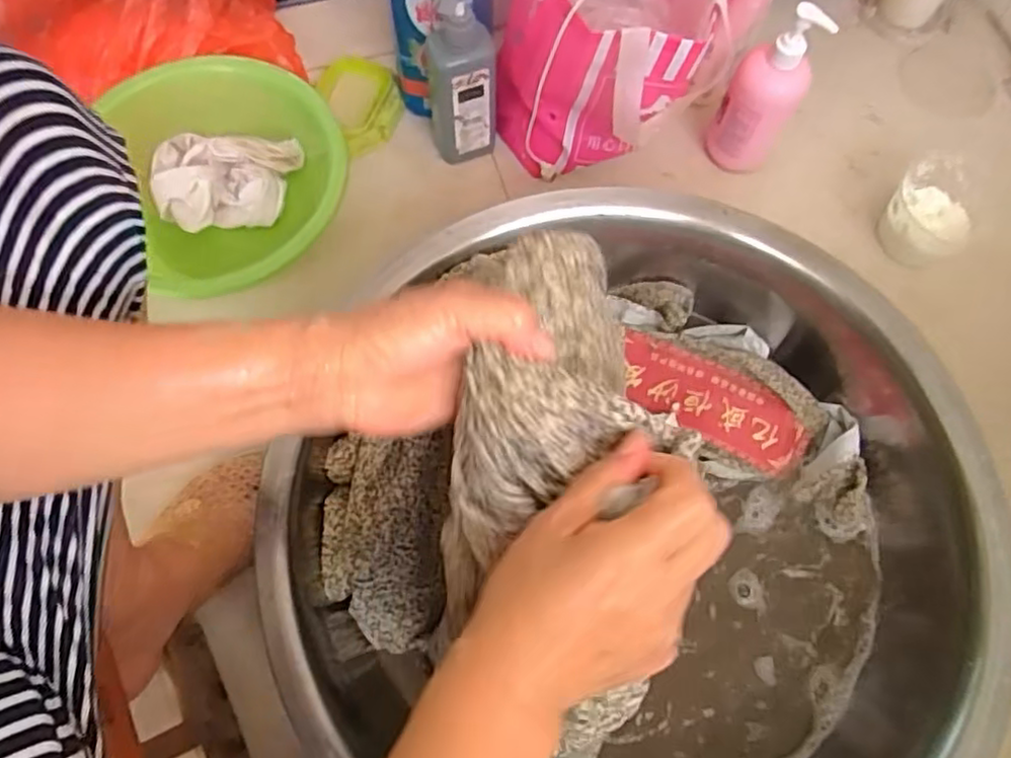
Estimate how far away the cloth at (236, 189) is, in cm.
73.6
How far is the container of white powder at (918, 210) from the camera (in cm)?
74.1
